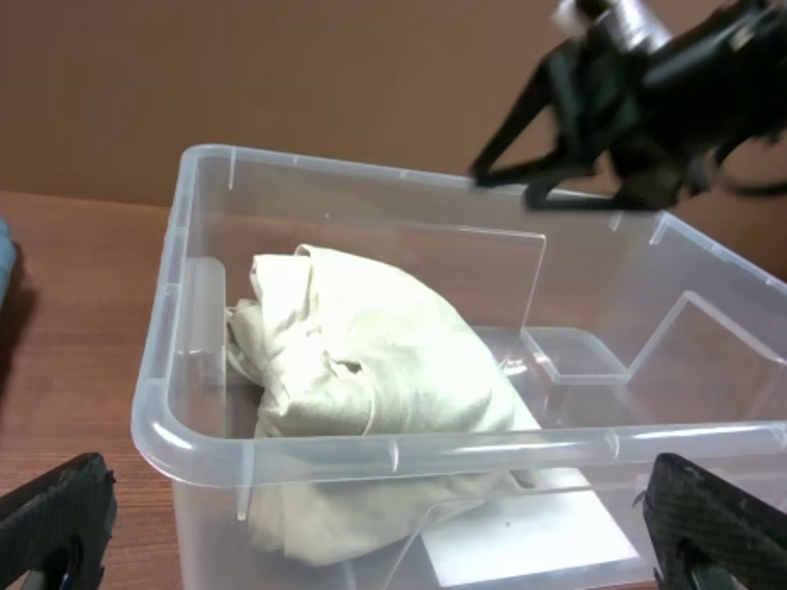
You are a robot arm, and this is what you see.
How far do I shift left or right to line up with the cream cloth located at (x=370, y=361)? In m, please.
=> 0.006 m left
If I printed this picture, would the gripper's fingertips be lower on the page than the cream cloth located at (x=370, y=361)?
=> yes
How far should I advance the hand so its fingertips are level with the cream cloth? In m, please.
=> 0.156 m
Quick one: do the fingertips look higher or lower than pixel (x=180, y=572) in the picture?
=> higher
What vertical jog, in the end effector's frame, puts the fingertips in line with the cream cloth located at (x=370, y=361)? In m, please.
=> 0.080 m down
